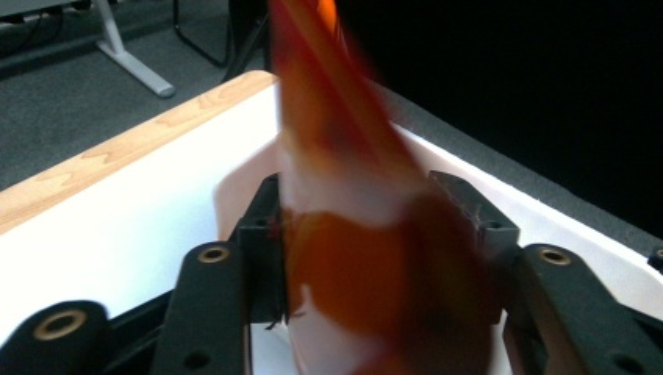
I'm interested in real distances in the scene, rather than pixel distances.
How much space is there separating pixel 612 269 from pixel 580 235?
0.031 m

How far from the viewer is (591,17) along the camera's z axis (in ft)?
2.727

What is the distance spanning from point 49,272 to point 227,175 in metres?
0.154

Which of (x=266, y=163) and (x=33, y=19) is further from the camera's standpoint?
(x=33, y=19)

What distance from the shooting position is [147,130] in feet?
1.200

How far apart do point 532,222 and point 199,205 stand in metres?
0.256

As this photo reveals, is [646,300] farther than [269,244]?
Yes

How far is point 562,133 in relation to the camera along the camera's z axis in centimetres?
103.4

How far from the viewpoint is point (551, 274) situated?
65 millimetres

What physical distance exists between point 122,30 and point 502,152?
5.910 feet

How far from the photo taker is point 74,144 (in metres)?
1.133

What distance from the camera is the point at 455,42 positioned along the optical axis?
43.14 inches

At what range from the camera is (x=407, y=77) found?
4.251ft

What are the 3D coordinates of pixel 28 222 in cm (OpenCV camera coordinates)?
(-23.1, 2.7, 25.7)

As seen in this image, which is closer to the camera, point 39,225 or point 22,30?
point 39,225

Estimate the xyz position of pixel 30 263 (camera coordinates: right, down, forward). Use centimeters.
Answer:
(-21.3, 5.3, 23.8)

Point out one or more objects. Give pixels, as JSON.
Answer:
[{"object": "blurred orange-and-white wrapper", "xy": [368, 258]}]

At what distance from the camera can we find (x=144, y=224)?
0.886ft
